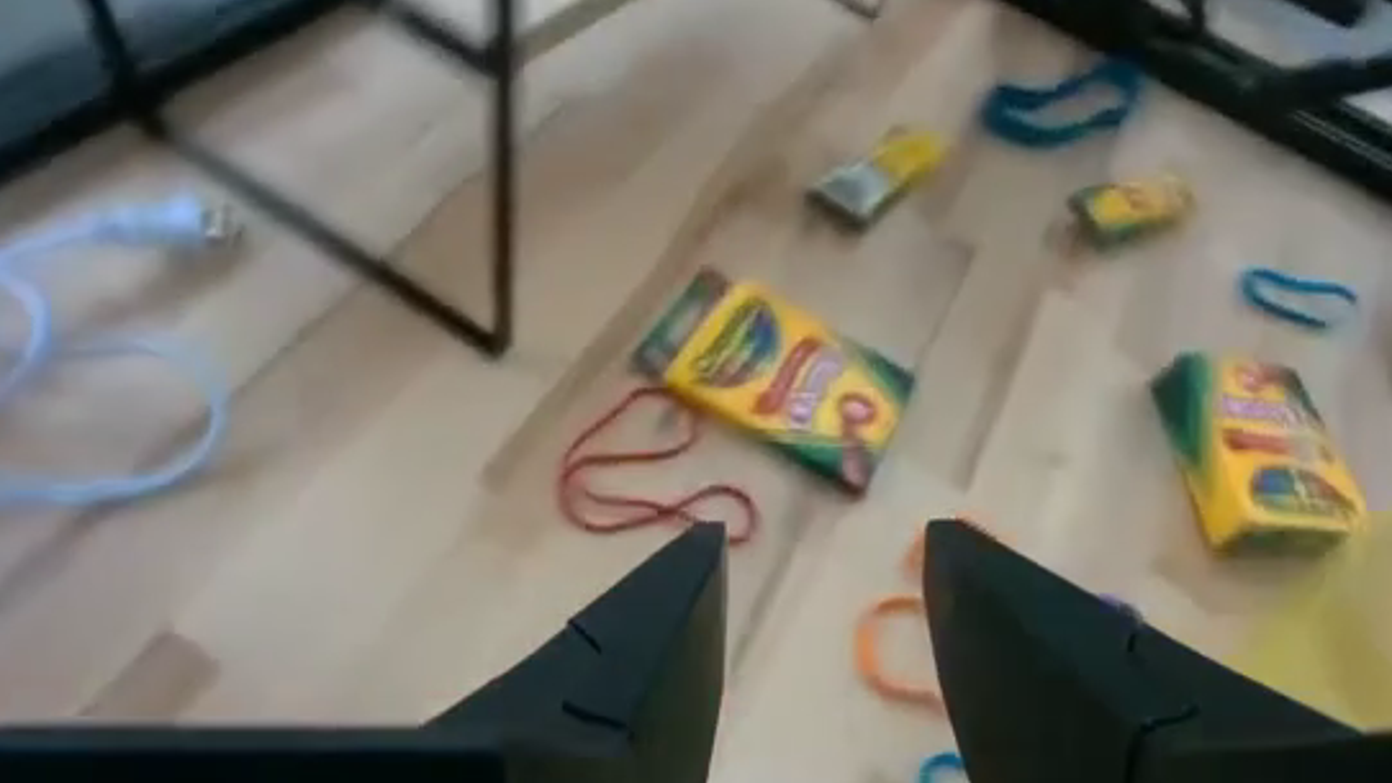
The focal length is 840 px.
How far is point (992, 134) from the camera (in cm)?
53.4
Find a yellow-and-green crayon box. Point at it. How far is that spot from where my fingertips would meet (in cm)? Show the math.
Where the fingertips would meet: at (834, 551), depth ≈ 11.0 cm
Yellow-and-green crayon box: at (1267, 473), depth ≈ 38.5 cm
Forward = object depth - fingertip depth = 38.5 - 11.0 = 27.5 cm
Right of the fingertips ≈ 22.8 cm
Down from the fingertips ≈ 1.2 cm
Total distance = √(forward² + right² + down²) = √(27.5² + 22.8² + 1.2²) = 35.7 cm
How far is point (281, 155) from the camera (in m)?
0.380
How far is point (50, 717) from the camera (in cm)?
24.3
